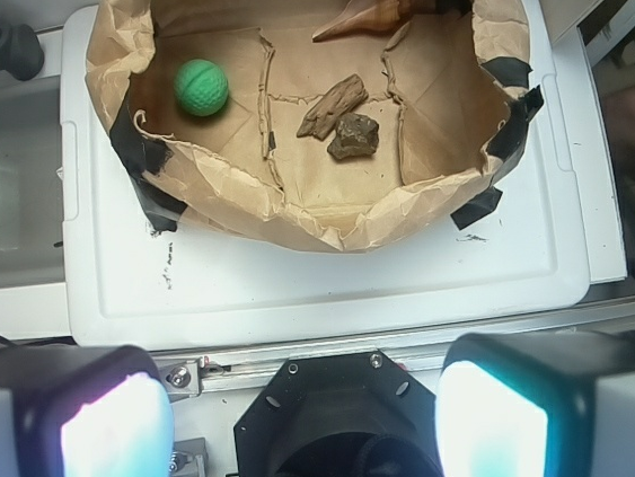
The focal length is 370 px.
Prompt: How far away from the viewer does the point at [536, 36] sit?
Response: 0.312 metres

Prompt: Work out how far the point at [307, 45] is from the point at [267, 272].
Response: 0.189 metres

Prompt: I'd like to know the distance between the point at [139, 213] and the point at [105, 307].
Response: 0.080 metres

Prompt: What is the distance between the camera and the point at [139, 213]?
Response: 0.289 metres

Prompt: please estimate depth for the point at [364, 61]
Response: 0.303 metres

Prompt: How far is the point at [307, 45] from me, looking through this camera?
Response: 0.303 metres

Prompt: How far is the point at [109, 318] to the point at [364, 61]?
Response: 0.293 metres

Prompt: If I'm looking through this camera, how far away is the point at [109, 318]?
Response: 0.282 metres

